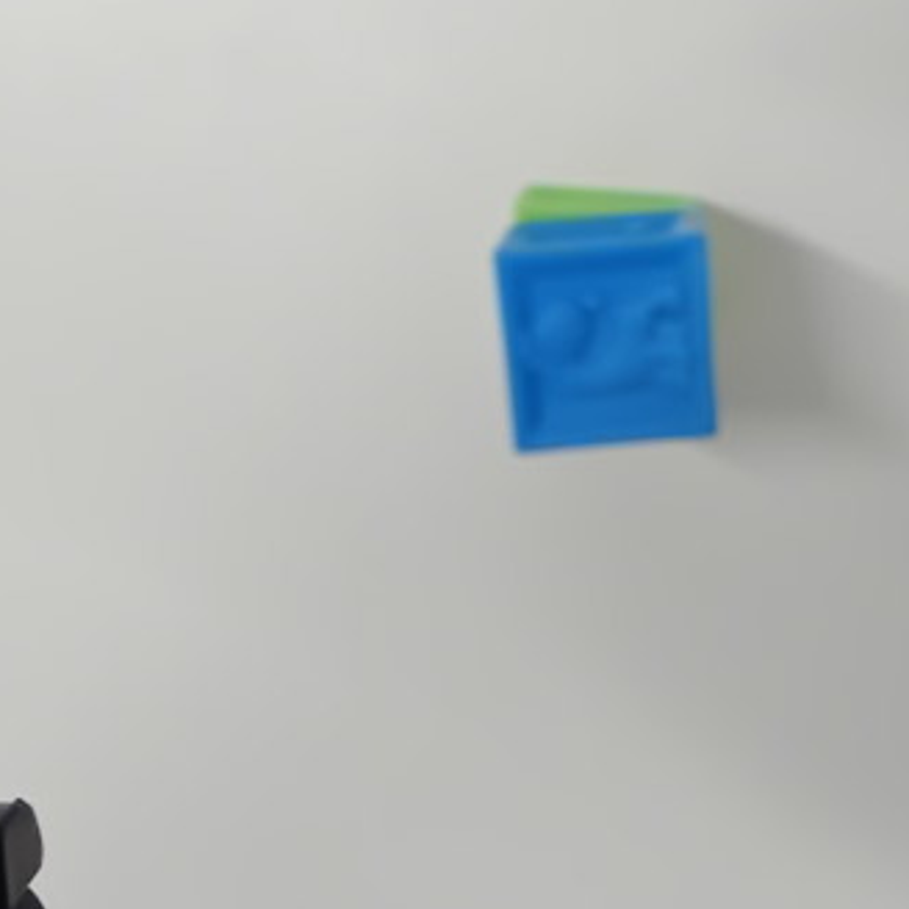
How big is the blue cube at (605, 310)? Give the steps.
Physical size: about 6.1 cm
Edges: (598, 217), (617, 440)
Apparent size = sqrt((617 - 598)^2 + (440 - 217)^2) = 224 px
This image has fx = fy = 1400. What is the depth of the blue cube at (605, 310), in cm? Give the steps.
Depth = focal length * physical size / apparent size = 1400 * 6.1 / 224 = 38.1 cm
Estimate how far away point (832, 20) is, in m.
0.434
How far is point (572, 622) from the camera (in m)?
0.486
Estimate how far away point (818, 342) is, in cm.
46.1
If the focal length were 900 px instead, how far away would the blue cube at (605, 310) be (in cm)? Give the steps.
Depth = focal length * physical size / apparent size = 900 * 6.1 / 224 = 24.5 cm
